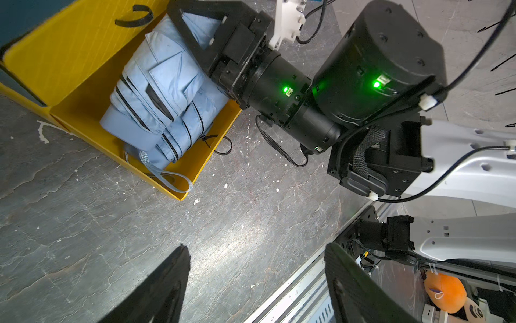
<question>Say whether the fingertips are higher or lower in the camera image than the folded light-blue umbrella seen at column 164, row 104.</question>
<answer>The fingertips are lower in the camera image.</answer>
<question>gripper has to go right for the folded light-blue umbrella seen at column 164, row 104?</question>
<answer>nope</answer>
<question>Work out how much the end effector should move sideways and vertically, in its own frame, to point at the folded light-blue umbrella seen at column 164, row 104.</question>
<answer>The sideways and vertical offset from the gripper's axis to the folded light-blue umbrella seen at column 164, row 104 is 9.2 centimetres to the left and 4.9 centimetres up.</answer>
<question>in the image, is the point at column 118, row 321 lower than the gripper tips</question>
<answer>Yep.</answer>
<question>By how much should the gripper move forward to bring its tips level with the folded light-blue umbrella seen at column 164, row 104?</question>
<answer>In the pointing direction, the distance still to close between the jaws and the folded light-blue umbrella seen at column 164, row 104 is 11.9 centimetres.</answer>
